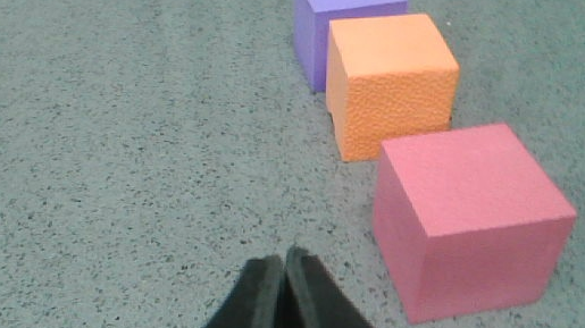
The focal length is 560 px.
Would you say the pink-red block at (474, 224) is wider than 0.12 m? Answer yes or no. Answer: no
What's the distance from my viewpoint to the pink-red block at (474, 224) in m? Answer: about 0.210 m
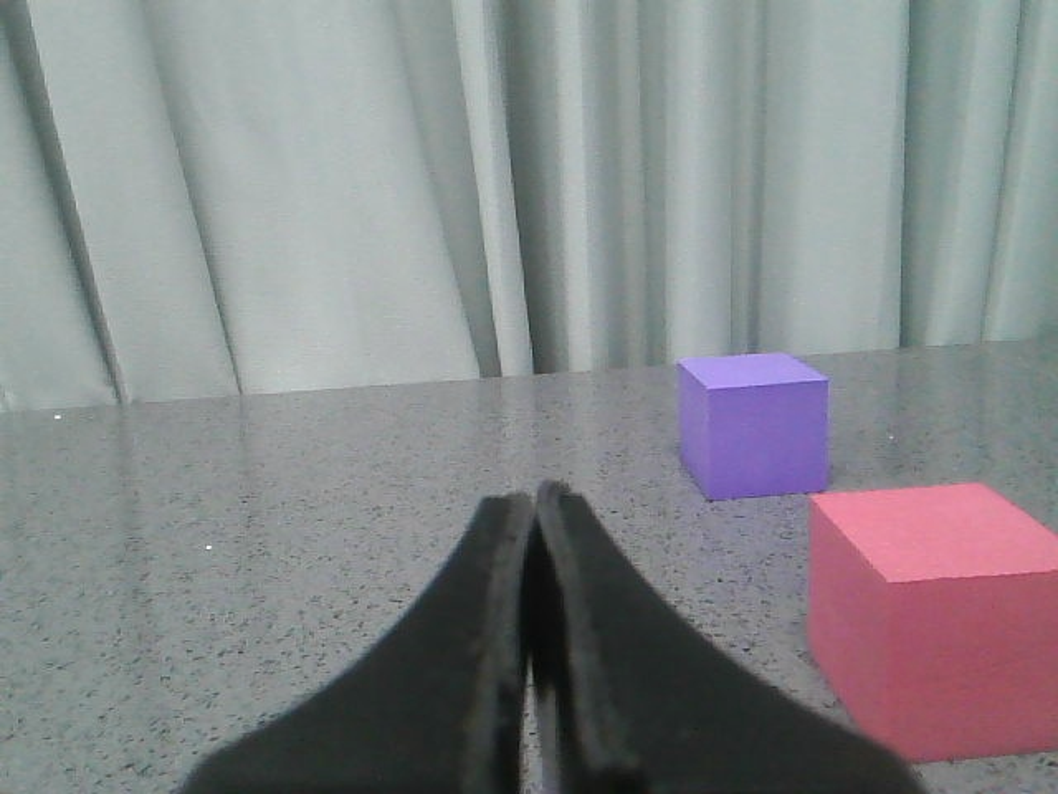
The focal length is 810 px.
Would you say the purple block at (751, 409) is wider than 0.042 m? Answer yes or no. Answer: yes
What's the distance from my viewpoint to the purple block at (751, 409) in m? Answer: about 0.403 m
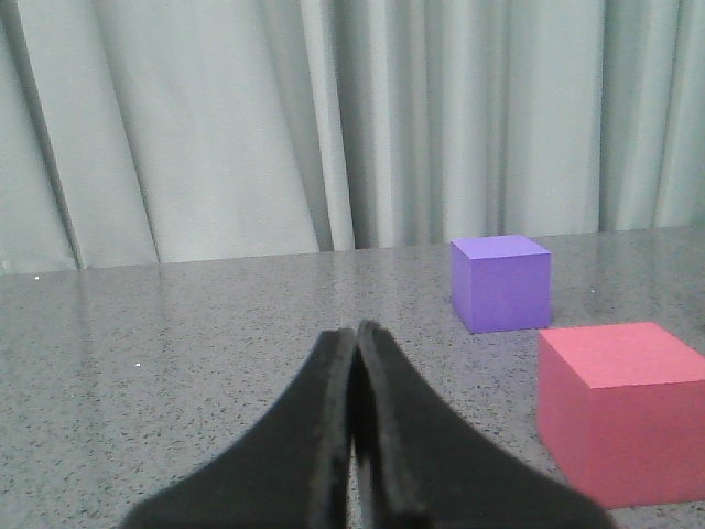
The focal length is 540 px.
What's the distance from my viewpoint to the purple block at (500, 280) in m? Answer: about 0.404 m
